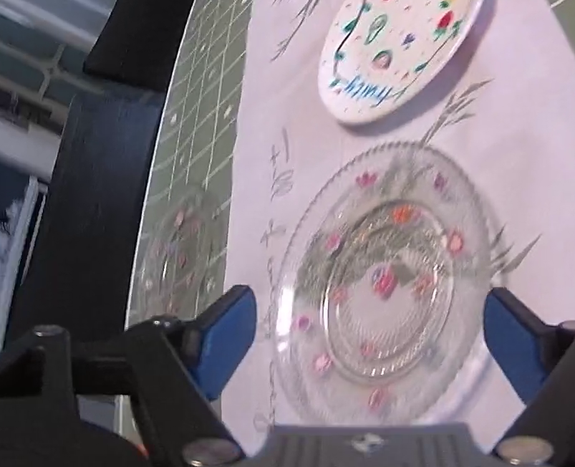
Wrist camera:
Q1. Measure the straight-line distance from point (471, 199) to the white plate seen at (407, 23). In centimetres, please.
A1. About 13.5 centimetres.

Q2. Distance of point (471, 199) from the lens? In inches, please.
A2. About 9.0 inches.

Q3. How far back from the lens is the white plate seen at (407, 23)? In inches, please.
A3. About 11.9 inches.

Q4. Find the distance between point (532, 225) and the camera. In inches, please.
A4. About 7.8 inches.

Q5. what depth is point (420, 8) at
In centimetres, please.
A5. About 29.6 centimetres.

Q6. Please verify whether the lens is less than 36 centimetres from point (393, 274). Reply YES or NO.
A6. YES.

